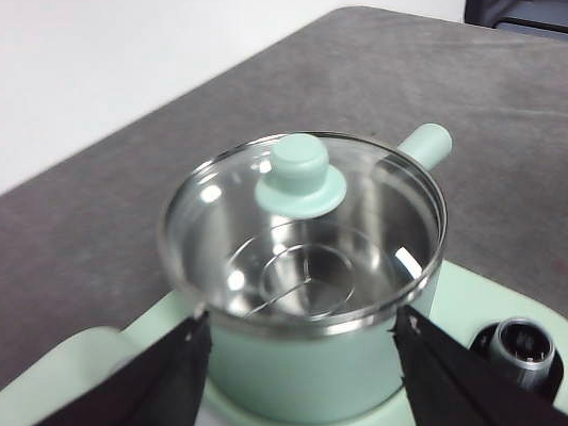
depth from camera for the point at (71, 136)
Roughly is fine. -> 598 mm
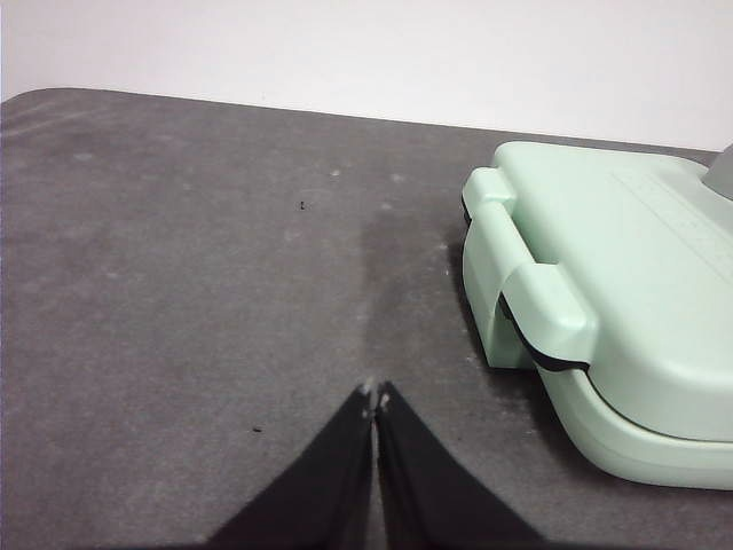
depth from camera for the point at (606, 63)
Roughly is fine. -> 674 mm
